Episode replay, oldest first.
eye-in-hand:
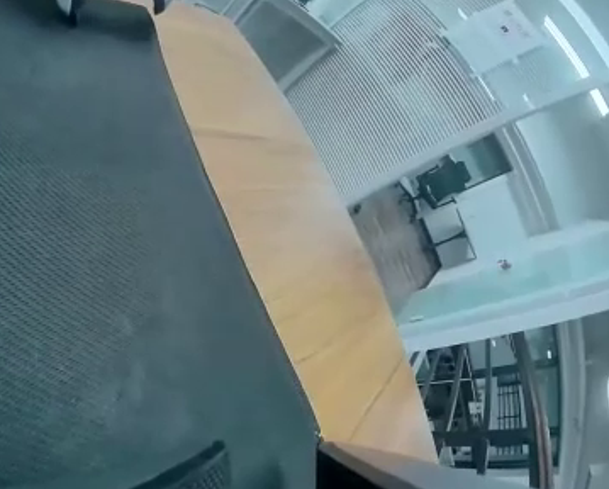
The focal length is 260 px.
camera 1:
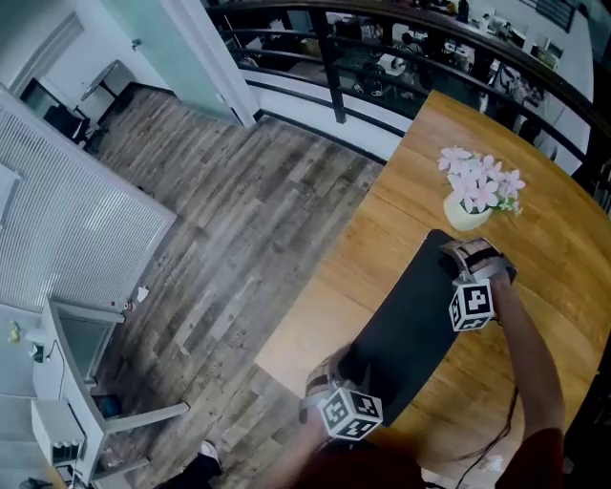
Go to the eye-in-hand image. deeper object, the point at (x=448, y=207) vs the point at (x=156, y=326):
the point at (x=448, y=207)
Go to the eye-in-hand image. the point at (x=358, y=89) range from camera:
162 centimetres
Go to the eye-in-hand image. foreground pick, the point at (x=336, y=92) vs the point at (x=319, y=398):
the point at (x=319, y=398)
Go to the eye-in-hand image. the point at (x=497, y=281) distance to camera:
170 centimetres
